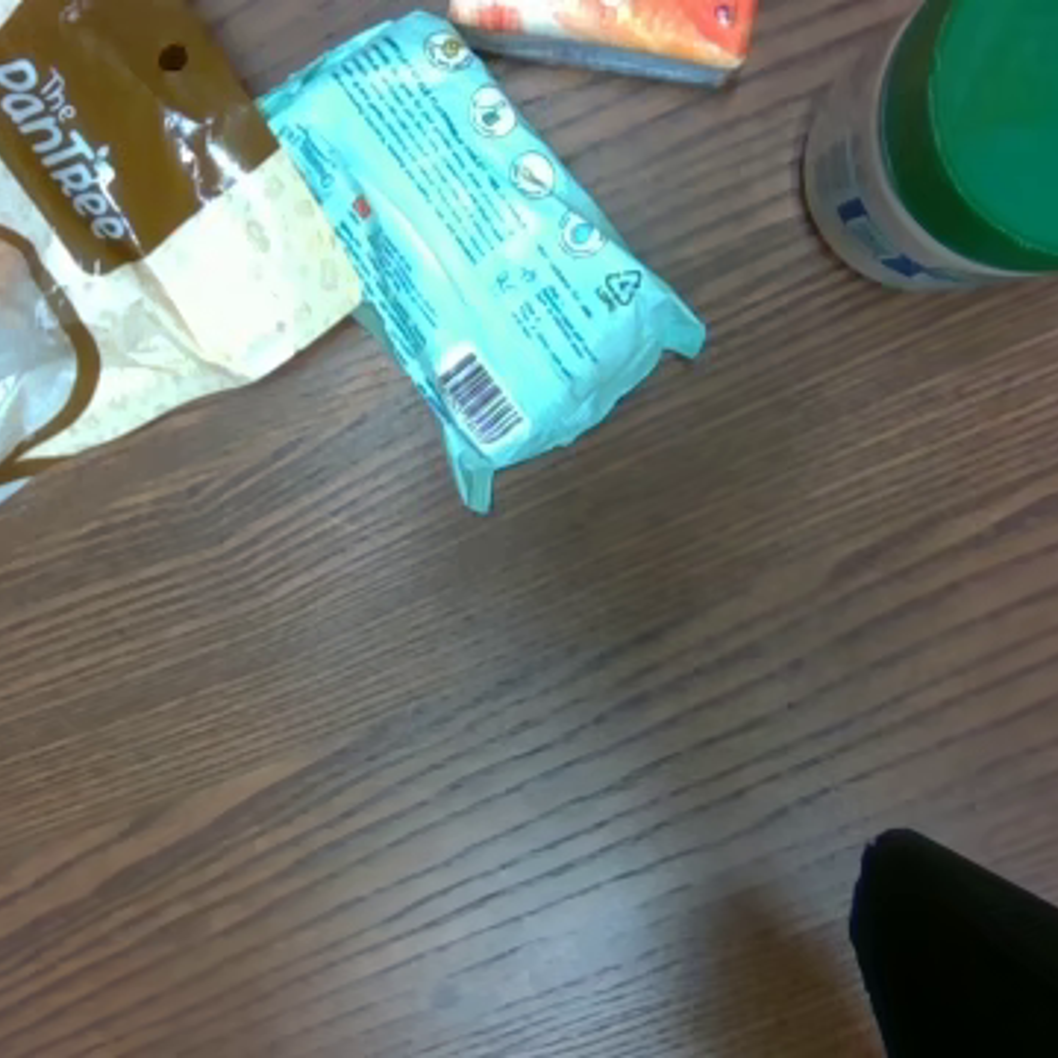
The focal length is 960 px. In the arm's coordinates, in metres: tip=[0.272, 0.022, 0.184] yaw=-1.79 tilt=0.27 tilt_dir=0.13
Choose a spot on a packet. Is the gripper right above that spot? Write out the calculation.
Packet: pixel (524, 321)
Where the gripper would land: (469, 529)
Error right in the picture ≈ 0.014 m
Error up in the picture ≈ 0.060 m
Picture right, in the arm's axes = (cos(yaw), sin(yaw)) = (cos(-1.79), sin(-1.79)) = (-0.217, -0.976)
Picture up, in the arm's axes = (-sin(yaw), cos(yaw)) = (0.976, -0.217)
Move = error right * picture right + error up * picture up = 0.014 * (-0.217, -0.976) + 0.060 * (0.976, -0.217) = (0.056, -0.027) m
Target = tip + move = (0.272, 0.022) + (0.056, -0.027) = (0.328, -0.005) m
Distance to move = sqrt(0.056^2 + (-0.027)^2) = 0.062 m
Lined up (within 0.02 m)? 0.062 >= 0.02, so no
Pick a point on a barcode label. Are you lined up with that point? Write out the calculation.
Barcode label: pixel (480, 401)
Where the gripper would land: (469, 529)
Error right in the picture ≈ 0.003 m
Error up in the picture ≈ 0.039 m
Picture right, in the arm's axes = (cos(yaw), sin(yaw)) = (cos(-1.79), sin(-1.79)) = (-0.217, -0.976)
Picture up, in the arm's axes = (-sin(yaw), cos(yaw)) = (0.976, -0.217)
Move = error right * picture right + error up * picture up = 0.003 * (-0.217, -0.976) + 0.039 * (0.976, -0.217) = (0.037, -0.011) m
Target = tip + move = (0.272, 0.022) + (0.037, -0.011) = (0.309, 0.011) m
Distance to move = sqrt(0.037^2 + (-0.011)^2) = 0.039 m
Lined up (within 0.02 m)? 0.039 >= 0.02, so no
